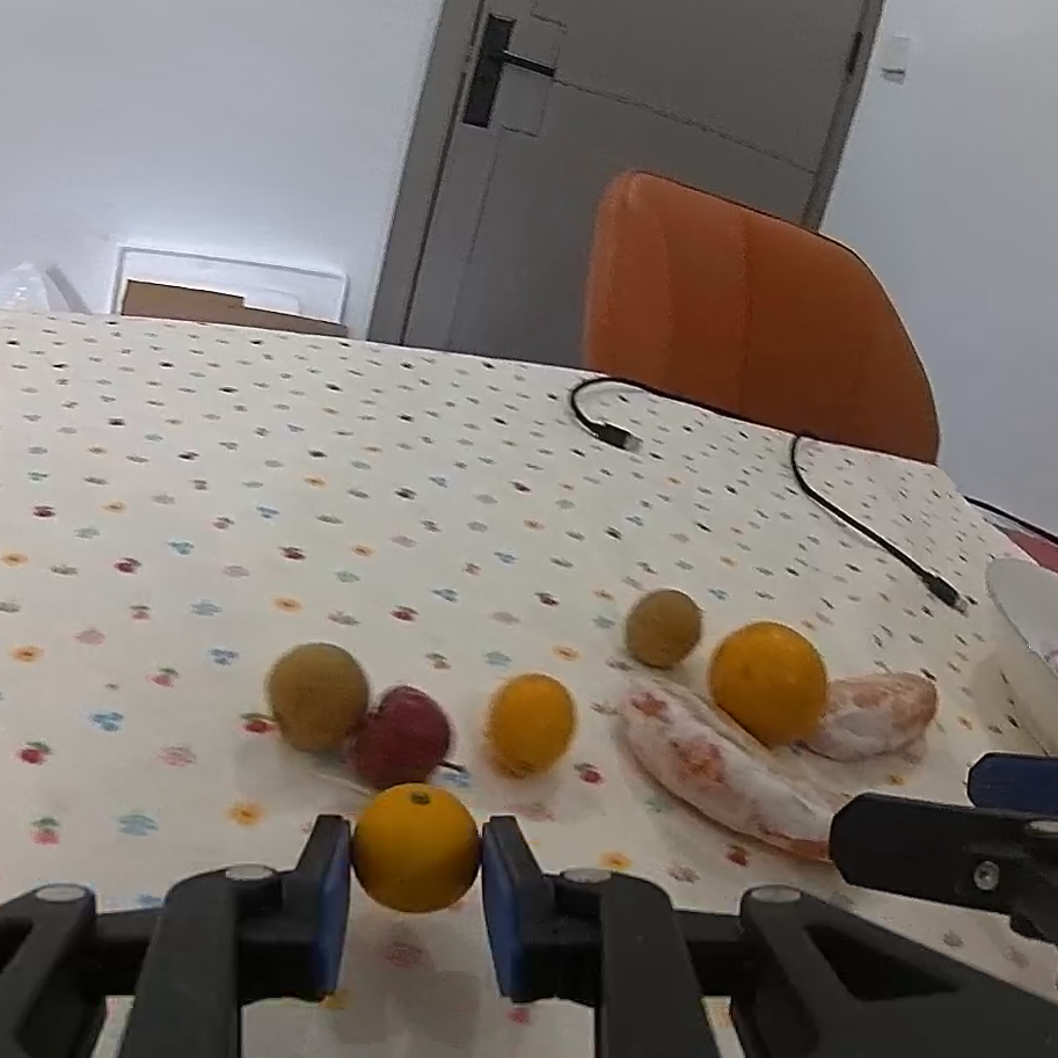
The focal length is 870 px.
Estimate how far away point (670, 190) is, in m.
0.637
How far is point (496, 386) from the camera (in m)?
0.496
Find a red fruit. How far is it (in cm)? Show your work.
Pixel: (401, 745)
Endpoints: (373, 786), (432, 699)
Size in the image = √((432 − 373)² + (786 − 699)²) = 105 px
True size ≈ 2.5 cm
Depth = focal length × true size ÷ size in the image = 870 × 2.5 ÷ 105 = 20.7 cm
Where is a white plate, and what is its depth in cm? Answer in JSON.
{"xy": [1038, 604], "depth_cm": 36.5}
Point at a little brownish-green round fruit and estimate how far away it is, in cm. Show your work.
Pixel: (316, 681)
Endpoints: (294, 647), (342, 742)
Size in the image = √((342 − 294)² + (742 − 647)²) = 106 px
True size ≈ 2.5 cm
Depth = focal length × true size ÷ size in the image = 870 × 2.5 ÷ 106 = 20.5 cm
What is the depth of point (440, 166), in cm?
149.4
